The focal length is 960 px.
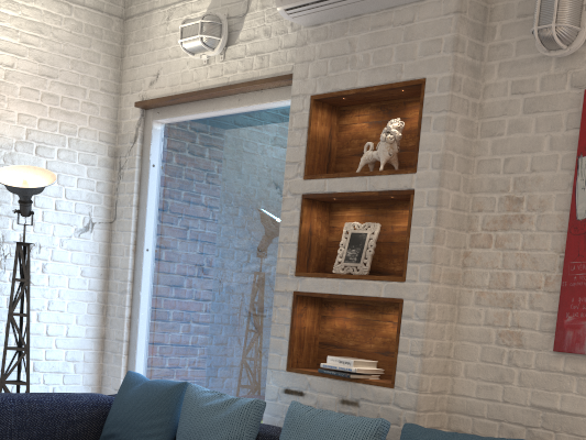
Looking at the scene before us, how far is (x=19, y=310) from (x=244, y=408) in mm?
2121

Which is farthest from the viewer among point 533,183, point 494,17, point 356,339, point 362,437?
point 356,339

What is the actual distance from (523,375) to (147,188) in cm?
293

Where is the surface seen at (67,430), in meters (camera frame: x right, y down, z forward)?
(-1.13, 1.03, 4.68)

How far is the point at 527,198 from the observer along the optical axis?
3.78 m

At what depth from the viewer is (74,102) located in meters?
5.93

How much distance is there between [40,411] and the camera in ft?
15.1

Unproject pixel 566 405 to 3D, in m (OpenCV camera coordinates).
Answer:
(1.02, 0.68, 3.50)

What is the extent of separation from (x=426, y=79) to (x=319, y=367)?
1.39 meters

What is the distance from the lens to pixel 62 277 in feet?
19.1

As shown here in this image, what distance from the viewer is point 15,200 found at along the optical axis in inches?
223

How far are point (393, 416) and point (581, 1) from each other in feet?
5.57

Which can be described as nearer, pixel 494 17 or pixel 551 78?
pixel 551 78

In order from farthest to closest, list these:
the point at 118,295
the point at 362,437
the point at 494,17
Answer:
the point at 118,295
the point at 494,17
the point at 362,437

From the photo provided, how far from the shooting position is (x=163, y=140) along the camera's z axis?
5.91 meters

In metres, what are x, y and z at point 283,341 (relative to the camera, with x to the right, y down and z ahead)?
(-0.05, 0.56, 4.47)

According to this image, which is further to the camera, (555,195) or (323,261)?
(323,261)

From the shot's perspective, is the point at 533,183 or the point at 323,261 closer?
the point at 533,183

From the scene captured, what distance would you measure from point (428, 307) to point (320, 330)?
2.71 feet

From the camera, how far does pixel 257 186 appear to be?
519cm

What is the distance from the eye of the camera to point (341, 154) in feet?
15.1

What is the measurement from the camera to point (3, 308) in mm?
5584

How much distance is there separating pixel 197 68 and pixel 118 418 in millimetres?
2023
